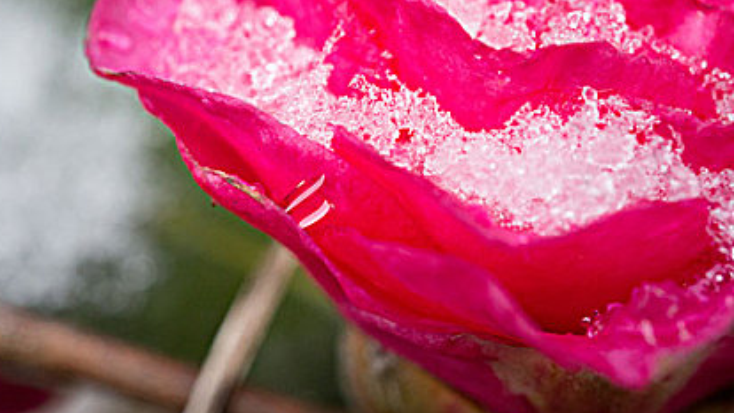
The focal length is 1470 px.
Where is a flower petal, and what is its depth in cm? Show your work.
Pixel: (557, 257)
Edges: (337, 151), (702, 268)
Size in pixels = √((702 − 337)² + (268 − 151)²) = 383 px
Real size ≈ 2.9 cm
Distance from the camera = focal length × real size / size in pixels = 1470 × 2.9 / 383 = 11.1 cm
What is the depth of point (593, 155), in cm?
11.3
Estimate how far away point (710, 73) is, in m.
0.116
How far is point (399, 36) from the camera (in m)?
0.113
